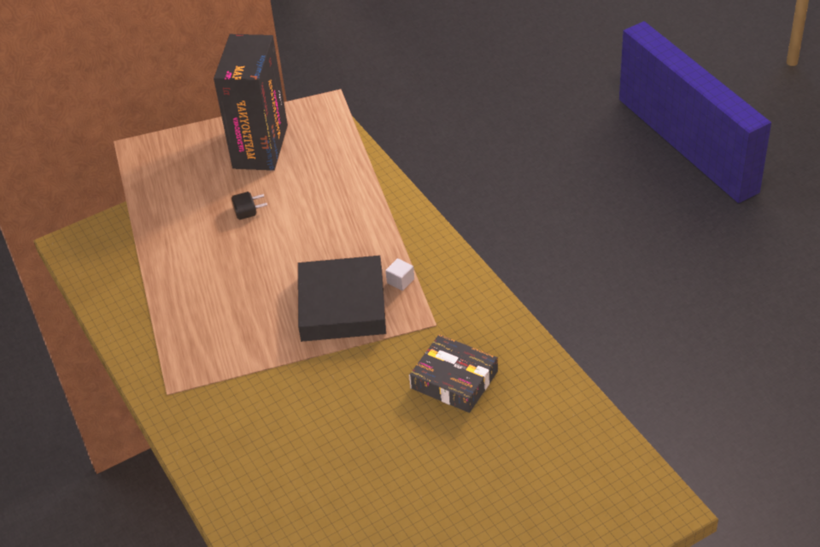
Prompt: Check whether the distance from the camera to the box at column 341, row 298 exceeds 100 centimetres. (yes/no)
Response: Yes

Prompt: How far off is the block at column 400, row 274 from whoever took this picture, in centimetres? Reply in plain English.
Response: Roughly 181 centimetres from the viewpoint.

Prompt: How far is the spot at column 148, row 538 located from the block at column 400, row 274, in centimetres? Reply in plain English.
Response: My estimate is 106 centimetres.

Prompt: Is the spot at column 285, row 444 or is the spot at column 100, row 238 the farther one from the camera? Reply in plain English.
Response: the spot at column 100, row 238

Prompt: Distance of the spot at column 495, row 261 from the lens, in centimetres? Reply in plain English.
Response: 306 centimetres.

Prompt: please estimate depth for the spot at column 148, row 538
I need it in centimetres. Reply in plain English.
Response: The camera is 262 centimetres from the spot at column 148, row 538.

